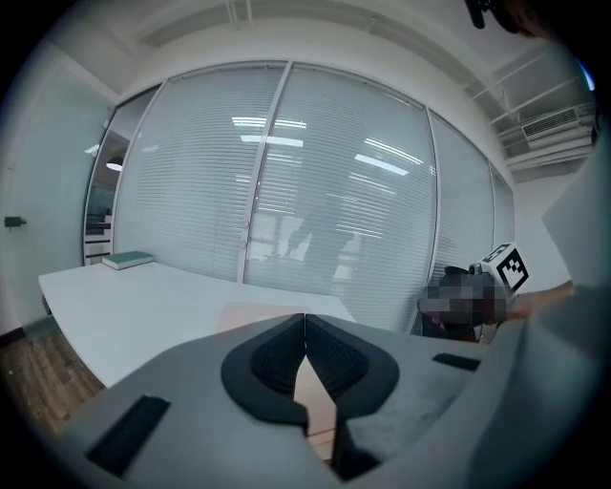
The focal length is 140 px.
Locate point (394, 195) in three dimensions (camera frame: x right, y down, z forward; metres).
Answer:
(0.506, -0.281, 0.722)

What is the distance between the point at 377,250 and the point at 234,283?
0.75 m

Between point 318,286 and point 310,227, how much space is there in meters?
0.29

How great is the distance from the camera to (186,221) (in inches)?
24.57

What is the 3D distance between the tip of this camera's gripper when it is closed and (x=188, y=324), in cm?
40.3

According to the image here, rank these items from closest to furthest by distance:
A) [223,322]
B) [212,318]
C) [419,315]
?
[223,322] < [212,318] < [419,315]

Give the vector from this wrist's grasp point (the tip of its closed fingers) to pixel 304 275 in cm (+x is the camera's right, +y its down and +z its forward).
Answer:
(-1.7, 10.0, 59.2)

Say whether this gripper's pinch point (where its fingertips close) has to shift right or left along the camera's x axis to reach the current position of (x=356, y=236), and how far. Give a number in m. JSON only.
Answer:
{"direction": "right", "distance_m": 0.253}

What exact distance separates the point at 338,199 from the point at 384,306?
67.0 cm

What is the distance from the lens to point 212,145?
0.61 m

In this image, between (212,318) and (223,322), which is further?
(212,318)

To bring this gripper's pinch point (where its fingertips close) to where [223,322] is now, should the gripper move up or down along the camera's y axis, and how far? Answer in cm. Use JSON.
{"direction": "down", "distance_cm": 11.8}

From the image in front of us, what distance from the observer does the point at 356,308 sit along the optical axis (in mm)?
739

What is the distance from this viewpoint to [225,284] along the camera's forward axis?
60.9 centimetres

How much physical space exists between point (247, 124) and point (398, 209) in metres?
0.97

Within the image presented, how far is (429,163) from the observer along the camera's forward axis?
2.412 ft

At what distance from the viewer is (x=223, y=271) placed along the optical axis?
25.93 inches

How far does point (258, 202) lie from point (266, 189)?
78mm

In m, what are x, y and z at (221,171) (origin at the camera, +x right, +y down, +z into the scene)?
(-0.433, -0.375, 0.629)

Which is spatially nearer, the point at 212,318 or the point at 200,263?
the point at 212,318

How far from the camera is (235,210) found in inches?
25.54

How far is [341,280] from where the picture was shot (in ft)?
2.36

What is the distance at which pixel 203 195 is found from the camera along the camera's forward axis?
62.7cm

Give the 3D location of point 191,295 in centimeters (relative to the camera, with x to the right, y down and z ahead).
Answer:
(-42.1, 18.8, 43.3)

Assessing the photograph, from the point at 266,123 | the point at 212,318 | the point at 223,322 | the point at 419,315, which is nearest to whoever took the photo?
the point at 223,322

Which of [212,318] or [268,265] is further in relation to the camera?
[268,265]

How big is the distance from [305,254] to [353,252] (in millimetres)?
247
